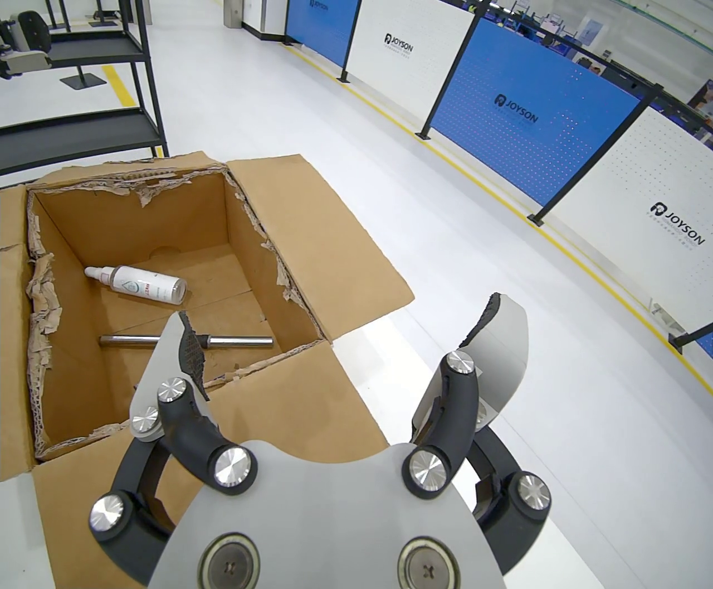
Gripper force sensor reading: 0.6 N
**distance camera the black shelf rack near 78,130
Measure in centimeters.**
112

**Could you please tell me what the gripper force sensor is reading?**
The gripper force sensor is reading 0.6 N.

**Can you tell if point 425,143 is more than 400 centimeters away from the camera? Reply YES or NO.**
NO

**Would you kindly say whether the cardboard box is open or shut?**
Open

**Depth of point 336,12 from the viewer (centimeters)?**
279

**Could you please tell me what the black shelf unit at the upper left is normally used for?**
Storing or holding items

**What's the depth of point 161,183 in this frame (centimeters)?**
36

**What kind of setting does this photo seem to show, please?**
An indoor industrial workspace

